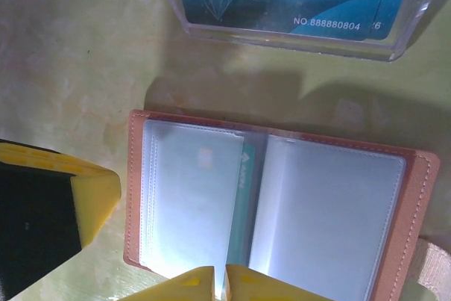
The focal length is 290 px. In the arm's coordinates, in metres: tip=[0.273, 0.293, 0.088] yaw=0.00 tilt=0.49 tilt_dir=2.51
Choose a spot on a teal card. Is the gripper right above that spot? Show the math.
Teal card: pixel (244, 195)
Where the gripper would land: (266, 218)
Error right in the image ~ -0.011 m
Error up in the image ~ 0.012 m
Image right, in the arm's axes = (cos(yaw), sin(yaw)) = (cos(0.00), sin(0.00)) = (1.000, 0.000)
Image up, in the arm's axes = (-sin(yaw), cos(yaw)) = (0.000, 1.000)
Move = error right * image right + error up * image up = -0.011 * (1.000, 0.000) + 0.012 * (0.000, 1.000) = (-0.011, 0.012) m
New position = tip + move = (0.273, 0.293) + (-0.011, 0.012) = (0.262, 0.305) m
Length of the move = sqrt((-0.011)**2 + 0.012**2) = 0.016 m
Lined up (within 0.02 m)? 0.016 < 0.02, so yes
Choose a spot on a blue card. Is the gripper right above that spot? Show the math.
Blue card: pixel (287, 8)
Where the gripper would land: (266, 218)
Error right in the image ~ 0.011 m
Error up in the image ~ 0.097 m
Image right, in the arm's axes = (cos(yaw), sin(yaw)) = (cos(0.00), sin(0.00)) = (1.000, 0.000)
Image up, in the arm's axes = (-sin(yaw), cos(yaw)) = (0.000, 1.000)
Move = error right * image right + error up * image up = 0.011 * (1.000, 0.000) + 0.097 * (0.000, 1.000) = (0.011, 0.097) m
New position = tip + move = (0.273, 0.293) + (0.011, 0.097) = (0.284, 0.390) m
Length of the move = sqrt(0.011**2 + 0.097**2) = 0.098 m
Lined up (within 0.02 m)? 0.098 >= 0.02, so no
